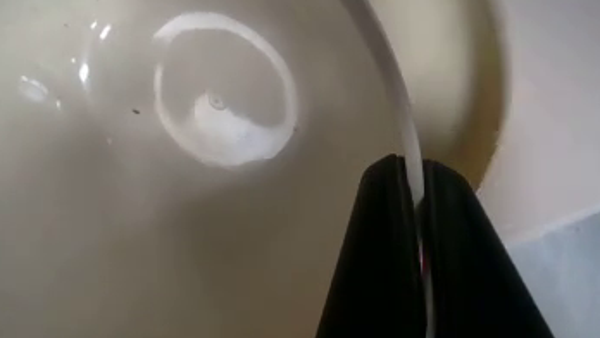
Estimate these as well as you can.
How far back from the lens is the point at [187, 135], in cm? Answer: 20.8 cm
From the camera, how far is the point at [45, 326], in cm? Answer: 18.5 cm
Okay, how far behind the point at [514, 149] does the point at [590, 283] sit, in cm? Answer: 34.8 cm
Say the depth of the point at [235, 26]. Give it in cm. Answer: 18.8 cm
